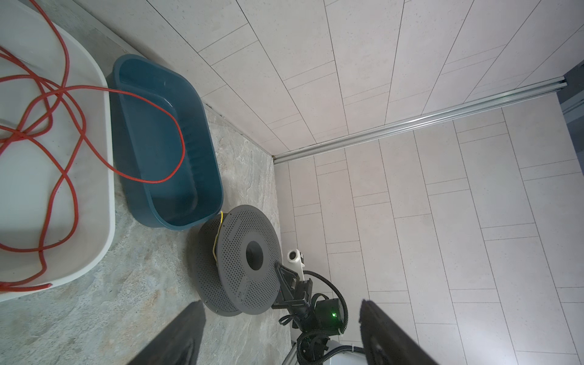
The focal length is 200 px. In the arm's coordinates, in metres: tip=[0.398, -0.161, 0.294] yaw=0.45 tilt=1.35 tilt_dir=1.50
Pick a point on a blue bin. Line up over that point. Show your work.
Blue bin: pixel (177, 204)
Spot straight below the gripper: (5, 322)
Offset right in the image ~ 0.137 m
Offset up in the image ~ 0.185 m
Image right, in the arm's axes = (cos(yaw), sin(yaw)) = (cos(0.45), sin(0.45)) = (0.900, 0.435)
Image up, in the arm's axes = (-sin(yaw), cos(yaw)) = (-0.435, 0.900)
Move = offset right * image right + offset up * image up = 0.137 * (0.900, 0.435) + 0.185 * (-0.435, 0.900) = (0.043, 0.226) m
New position = tip + move = (0.398, -0.161) + (0.043, 0.226) = (0.441, 0.065) m
Length of the move = sqrt(0.043**2 + 0.226**2) = 0.230 m
Already lined up (within 0.02 m)? 0.230 >= 0.02, so no
